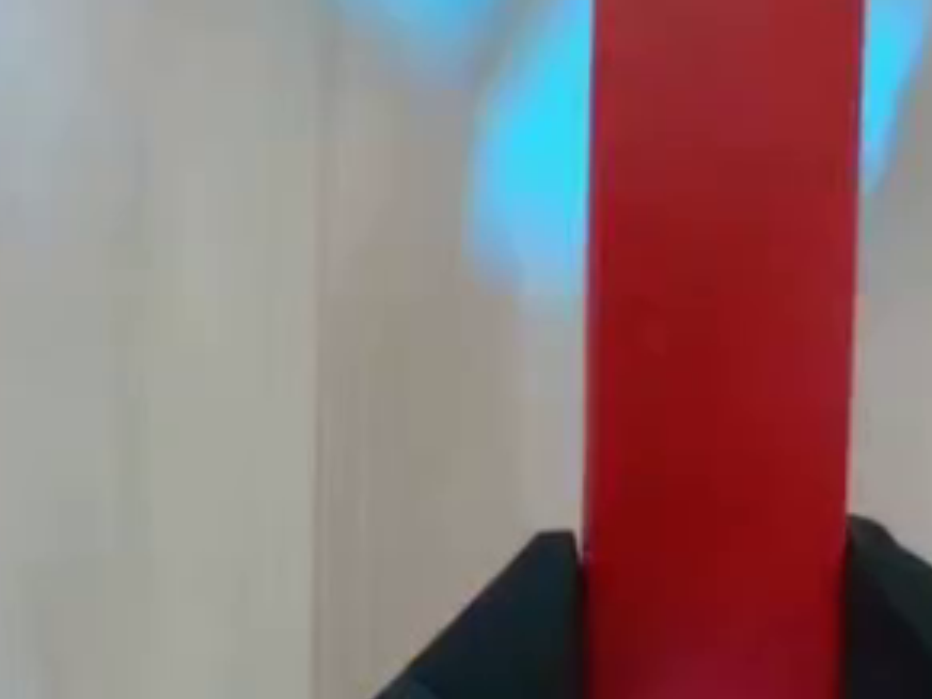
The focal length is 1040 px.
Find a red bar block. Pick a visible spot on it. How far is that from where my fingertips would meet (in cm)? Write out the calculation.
Where the fingertips would meet: pixel (711, 582), depth: about 10.9 cm
Red bar block: pixel (722, 283), depth: about 9.5 cm
Ahead = object depth - fingertip depth = 9.5 - 10.9 = -1.4 cm
Right of the fingertips: about 0.0 cm
Down from the fingertips: about -3.0 cm
Straight-line distance = sqrt(ahead^2 + right^2 + down^2) = sqrt((-1.4)^2 + 0.0^2 + (-3.0)^2) = 3.3 cm
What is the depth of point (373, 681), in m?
0.22
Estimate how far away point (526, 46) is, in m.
0.27
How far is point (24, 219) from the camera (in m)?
0.29
